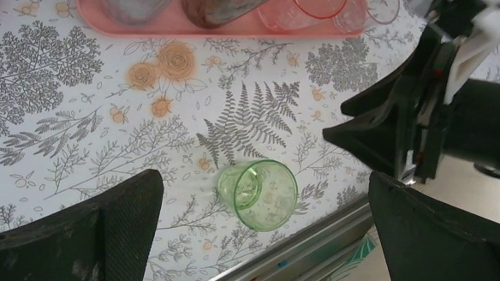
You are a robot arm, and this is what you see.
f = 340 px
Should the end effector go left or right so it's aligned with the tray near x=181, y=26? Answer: Should be left.
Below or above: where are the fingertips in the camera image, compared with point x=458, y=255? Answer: In the camera image, the fingertips are above point x=458, y=255.
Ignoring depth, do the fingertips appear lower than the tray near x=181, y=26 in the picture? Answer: Yes.
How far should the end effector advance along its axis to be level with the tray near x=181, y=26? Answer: Roughly 10.1 inches.
